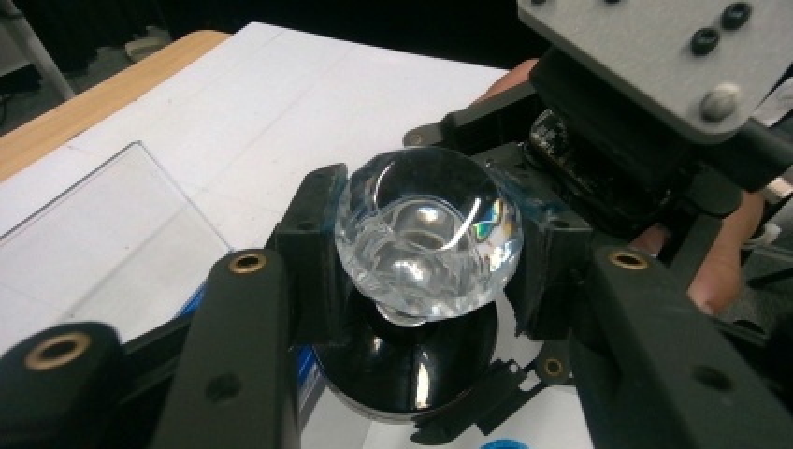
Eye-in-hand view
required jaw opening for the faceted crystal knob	40 mm.
